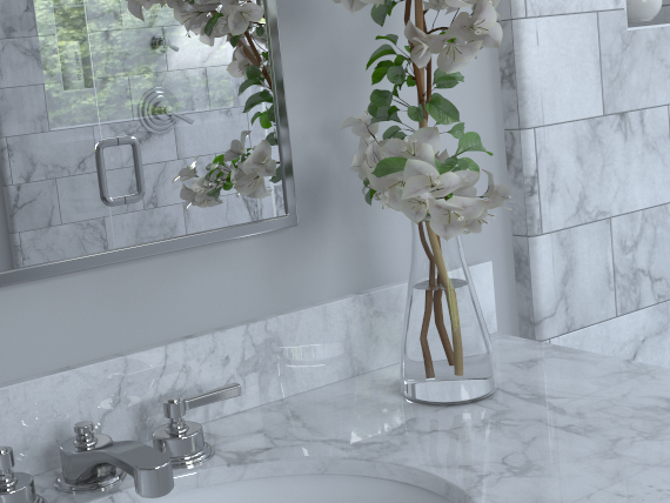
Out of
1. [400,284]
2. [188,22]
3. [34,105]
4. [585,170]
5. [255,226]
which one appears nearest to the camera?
[34,105]

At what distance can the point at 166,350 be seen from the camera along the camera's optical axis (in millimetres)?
1253

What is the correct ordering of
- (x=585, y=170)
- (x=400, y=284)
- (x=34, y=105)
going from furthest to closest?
(x=585, y=170)
(x=400, y=284)
(x=34, y=105)

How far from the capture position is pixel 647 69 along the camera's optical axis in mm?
4342

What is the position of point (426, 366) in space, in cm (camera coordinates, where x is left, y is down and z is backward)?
(-11, 14, -129)

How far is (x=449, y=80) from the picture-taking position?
1.23 m

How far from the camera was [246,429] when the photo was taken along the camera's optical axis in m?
1.26

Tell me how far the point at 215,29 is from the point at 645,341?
10.3 feet

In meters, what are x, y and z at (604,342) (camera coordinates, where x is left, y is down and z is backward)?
(-1.02, 0.34, -4.11)

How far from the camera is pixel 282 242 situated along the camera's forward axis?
4.49 ft

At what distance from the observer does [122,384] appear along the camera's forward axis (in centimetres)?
122

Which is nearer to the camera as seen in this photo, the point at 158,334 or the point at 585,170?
the point at 158,334

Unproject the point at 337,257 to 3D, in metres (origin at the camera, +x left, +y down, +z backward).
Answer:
(0.00, 0.01, -1.43)

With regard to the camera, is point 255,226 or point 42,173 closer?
point 42,173

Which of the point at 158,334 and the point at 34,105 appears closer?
the point at 34,105

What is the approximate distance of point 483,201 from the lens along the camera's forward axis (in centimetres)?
112

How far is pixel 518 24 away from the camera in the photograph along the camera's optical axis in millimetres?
1544

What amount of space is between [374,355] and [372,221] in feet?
0.61

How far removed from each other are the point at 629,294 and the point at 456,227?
317 centimetres

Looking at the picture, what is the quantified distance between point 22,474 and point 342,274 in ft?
1.73

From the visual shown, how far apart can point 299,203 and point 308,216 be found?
23 millimetres

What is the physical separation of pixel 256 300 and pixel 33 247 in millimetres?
326

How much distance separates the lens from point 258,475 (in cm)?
116
